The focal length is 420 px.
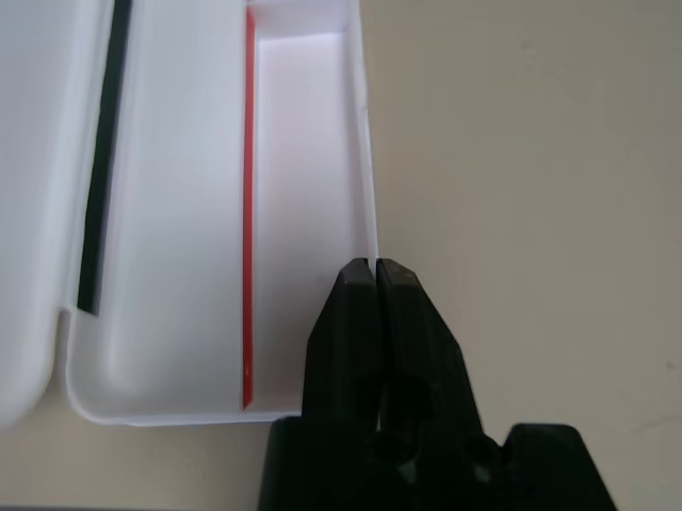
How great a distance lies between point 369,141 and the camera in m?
0.138

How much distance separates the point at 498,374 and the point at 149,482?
10.3 centimetres

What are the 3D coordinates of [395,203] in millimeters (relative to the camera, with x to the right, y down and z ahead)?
(17, -17, 132)

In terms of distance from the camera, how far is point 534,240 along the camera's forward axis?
127mm

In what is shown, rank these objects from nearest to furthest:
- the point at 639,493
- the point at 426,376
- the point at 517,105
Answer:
1. the point at 426,376
2. the point at 639,493
3. the point at 517,105

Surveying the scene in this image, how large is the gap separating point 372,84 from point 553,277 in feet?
0.284

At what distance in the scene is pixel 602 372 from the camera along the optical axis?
0.380 feet

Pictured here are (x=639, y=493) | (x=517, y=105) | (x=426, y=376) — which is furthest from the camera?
(x=517, y=105)

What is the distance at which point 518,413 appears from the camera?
0.114 m

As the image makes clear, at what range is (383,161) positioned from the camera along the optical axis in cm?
13.6

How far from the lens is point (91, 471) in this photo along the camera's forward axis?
0.120 meters

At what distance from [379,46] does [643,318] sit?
0.398ft

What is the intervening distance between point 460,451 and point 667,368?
3.53 inches

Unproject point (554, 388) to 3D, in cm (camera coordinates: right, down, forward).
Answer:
(5.9, 3.6, 11.5)

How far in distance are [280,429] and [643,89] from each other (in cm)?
15.7

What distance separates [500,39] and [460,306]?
9.5 centimetres

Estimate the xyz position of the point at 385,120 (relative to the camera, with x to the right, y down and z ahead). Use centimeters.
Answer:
(1.5, -4.6, 14.0)

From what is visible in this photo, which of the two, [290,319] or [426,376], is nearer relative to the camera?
[426,376]

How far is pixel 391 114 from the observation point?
141 millimetres

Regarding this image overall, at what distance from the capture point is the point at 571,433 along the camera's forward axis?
64 mm

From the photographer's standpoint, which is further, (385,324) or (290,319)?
(290,319)

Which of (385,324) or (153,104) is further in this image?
(153,104)

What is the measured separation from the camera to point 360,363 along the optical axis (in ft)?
0.252
